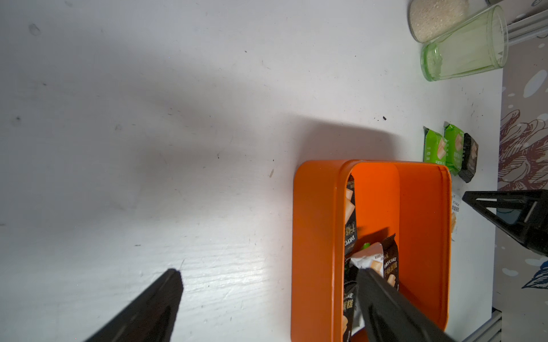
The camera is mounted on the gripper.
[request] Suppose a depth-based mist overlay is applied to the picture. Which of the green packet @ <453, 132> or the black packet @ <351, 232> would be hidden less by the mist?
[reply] the black packet
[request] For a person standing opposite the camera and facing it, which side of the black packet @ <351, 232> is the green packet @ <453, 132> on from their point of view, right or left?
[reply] left
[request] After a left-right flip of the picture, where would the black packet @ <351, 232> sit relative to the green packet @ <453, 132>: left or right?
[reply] right
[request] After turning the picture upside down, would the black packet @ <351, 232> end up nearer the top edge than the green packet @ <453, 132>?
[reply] yes
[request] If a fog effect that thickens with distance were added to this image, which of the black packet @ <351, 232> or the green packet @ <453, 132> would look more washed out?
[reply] the green packet
